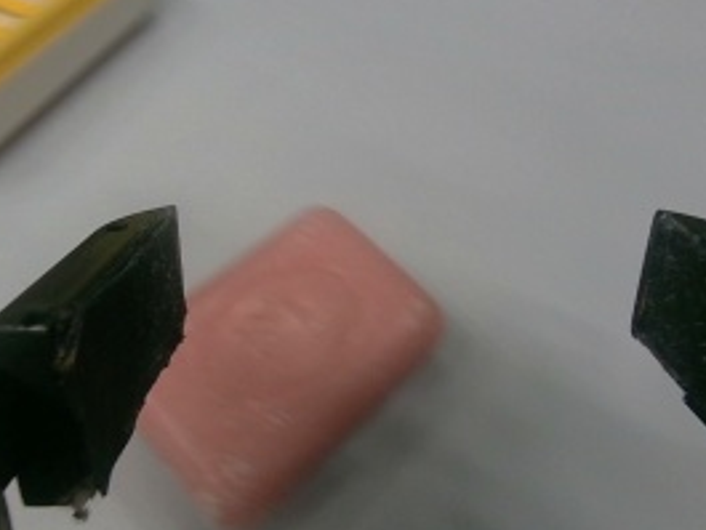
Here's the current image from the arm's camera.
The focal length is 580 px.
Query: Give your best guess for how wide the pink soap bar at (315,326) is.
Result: 51 millimeters
